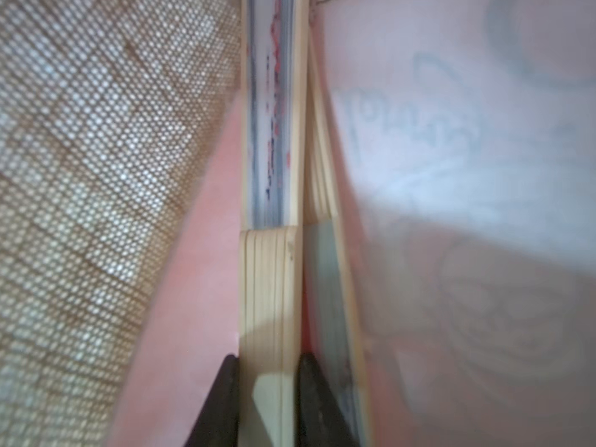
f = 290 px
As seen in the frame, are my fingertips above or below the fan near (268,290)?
below
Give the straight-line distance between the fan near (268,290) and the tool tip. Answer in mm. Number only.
22
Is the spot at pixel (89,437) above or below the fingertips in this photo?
below
